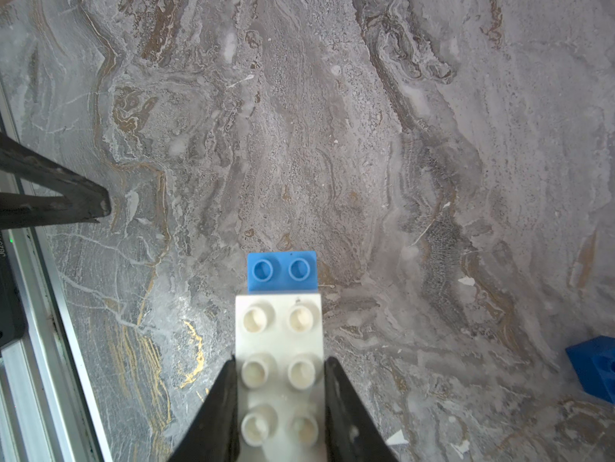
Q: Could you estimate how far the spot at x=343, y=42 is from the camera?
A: 0.262 metres.
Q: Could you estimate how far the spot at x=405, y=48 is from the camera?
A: 0.262 metres.
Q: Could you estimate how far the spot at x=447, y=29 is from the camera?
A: 0.266 metres.
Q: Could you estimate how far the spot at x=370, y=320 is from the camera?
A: 0.225 metres.
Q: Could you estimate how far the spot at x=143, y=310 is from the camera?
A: 0.220 metres.
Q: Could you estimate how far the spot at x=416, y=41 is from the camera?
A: 0.263 metres.
